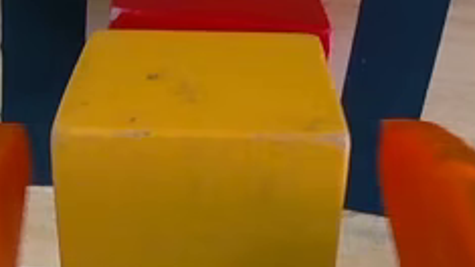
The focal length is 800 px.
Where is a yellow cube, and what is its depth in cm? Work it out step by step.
Position in the image: (199, 140)
Endpoints: (55, 187), (344, 187)
Span in the image = 344 - 55 = 289 px
True span ≈ 4.2 cm
Depth = focal length × true span / span in the image = 800 × 4.2 / 289 = 11.6 cm
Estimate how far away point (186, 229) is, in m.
0.117
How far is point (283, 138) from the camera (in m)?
0.110
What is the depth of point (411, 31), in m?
0.182
